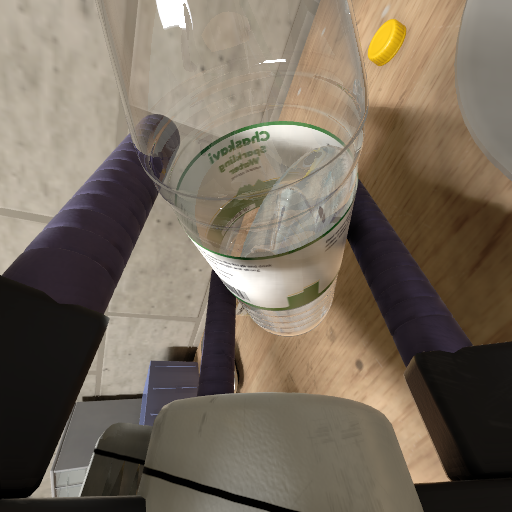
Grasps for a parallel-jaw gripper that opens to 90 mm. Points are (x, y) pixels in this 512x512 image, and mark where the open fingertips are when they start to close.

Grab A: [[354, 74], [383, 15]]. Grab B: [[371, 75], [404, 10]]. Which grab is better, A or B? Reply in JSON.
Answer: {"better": "B", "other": "misses"}

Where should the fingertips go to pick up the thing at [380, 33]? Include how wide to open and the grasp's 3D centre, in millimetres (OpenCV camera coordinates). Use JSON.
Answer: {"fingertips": [[367, 76], [414, 7]], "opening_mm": 54, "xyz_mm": [122, -193, 226]}

